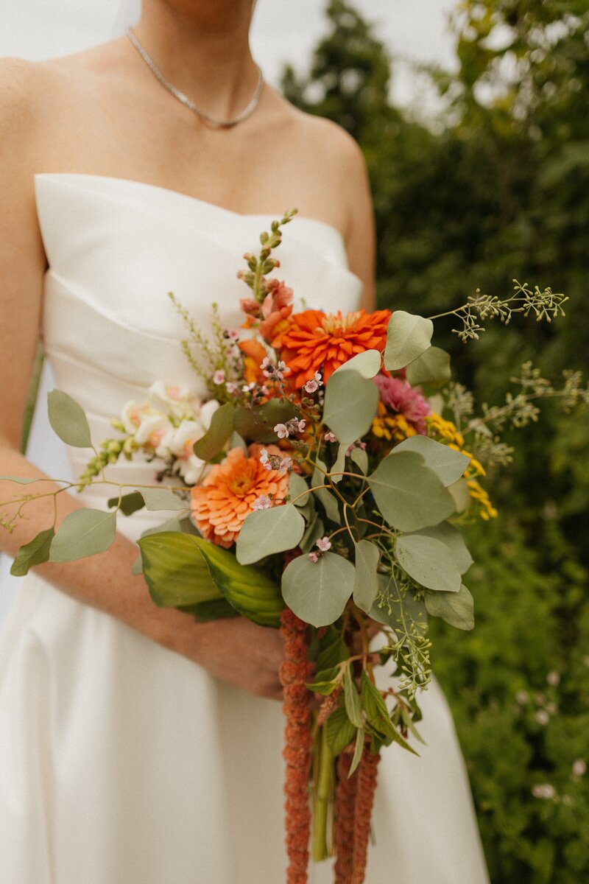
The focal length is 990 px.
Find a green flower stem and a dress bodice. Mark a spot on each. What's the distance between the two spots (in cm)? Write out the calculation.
Green flower stem: pixel (322, 799), depth ≈ 83.2 cm
Dress bodice: pixel (138, 277), depth ≈ 88.7 cm
Offset in the image plane ≈ 47.8 cm
Depth offset = 88.7 - 83.2 = 5.5 cm
Straight-line distance = √(offset in the image plane² + depth offset²) = √(47.8² + 5.5²) = 48.1 cm
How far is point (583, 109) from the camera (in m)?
1.36
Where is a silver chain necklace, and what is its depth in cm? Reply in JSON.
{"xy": [189, 102], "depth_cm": 100.6}
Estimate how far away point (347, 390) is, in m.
0.64
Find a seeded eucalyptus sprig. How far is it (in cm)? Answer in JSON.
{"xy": [505, 309], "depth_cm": 66.2}
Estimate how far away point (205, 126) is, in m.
1.01
